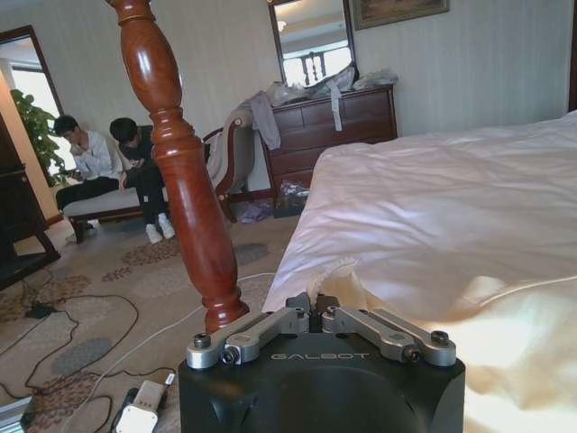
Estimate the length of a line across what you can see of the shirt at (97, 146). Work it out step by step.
Physical size ≈ 43.2 cm
Opposite edges: (97, 131), (98, 175)
Size in pixels = √((98 - 97)² + (175 - 131)²) = 44 px
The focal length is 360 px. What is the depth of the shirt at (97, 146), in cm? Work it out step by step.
Distance from the camera = focal length · physical size / size in pixels = 360 · 43.2 / 44 = 353.5 cm
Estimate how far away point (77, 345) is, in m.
1.646
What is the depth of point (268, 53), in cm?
332.0
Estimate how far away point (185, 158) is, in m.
0.600
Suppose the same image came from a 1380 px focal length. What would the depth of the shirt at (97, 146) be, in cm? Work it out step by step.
Distance from the camera = focal length · physical size / size in pixels = 1380 · 43.2 / 44 = 1354.9 cm
